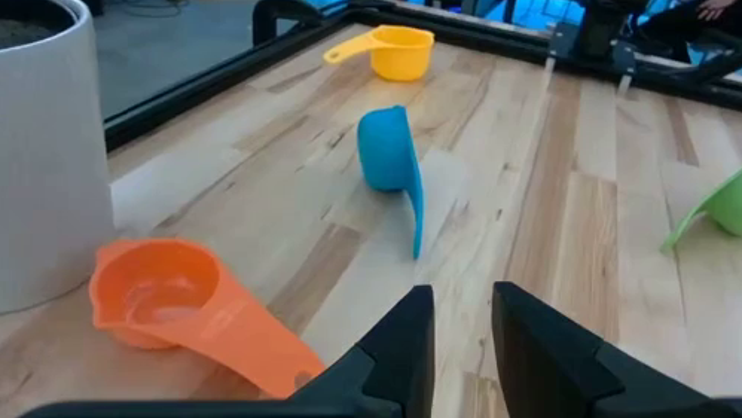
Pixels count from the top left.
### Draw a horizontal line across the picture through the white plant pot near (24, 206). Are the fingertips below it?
Yes

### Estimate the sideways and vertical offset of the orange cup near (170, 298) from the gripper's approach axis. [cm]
14.8cm to the left and 7.5cm down

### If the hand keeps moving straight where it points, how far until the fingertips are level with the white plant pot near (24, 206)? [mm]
122mm

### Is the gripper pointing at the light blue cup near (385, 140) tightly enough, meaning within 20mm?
No

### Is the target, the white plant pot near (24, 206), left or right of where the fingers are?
Left

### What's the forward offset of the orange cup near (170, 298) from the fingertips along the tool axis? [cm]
13.7cm

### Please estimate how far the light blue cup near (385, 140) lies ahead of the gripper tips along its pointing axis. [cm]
25.7cm

